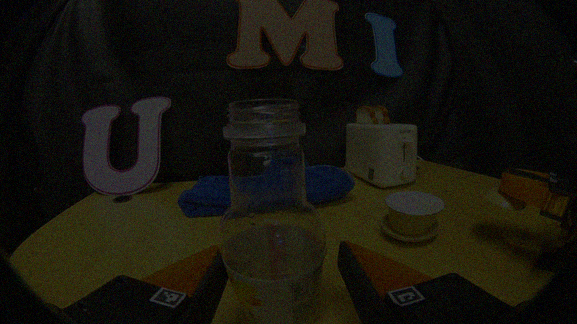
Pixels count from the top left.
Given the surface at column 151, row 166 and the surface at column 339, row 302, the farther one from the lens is the surface at column 151, row 166.
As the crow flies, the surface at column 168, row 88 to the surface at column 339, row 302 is 61 cm.
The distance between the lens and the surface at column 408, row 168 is 45 cm.
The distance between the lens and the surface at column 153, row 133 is 47 cm.
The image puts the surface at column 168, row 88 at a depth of 47 cm.
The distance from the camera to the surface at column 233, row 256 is 10 cm.
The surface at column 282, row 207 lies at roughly 10 cm from the camera.
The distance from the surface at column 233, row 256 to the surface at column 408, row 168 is 47 cm.
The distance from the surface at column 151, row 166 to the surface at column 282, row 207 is 50 cm.
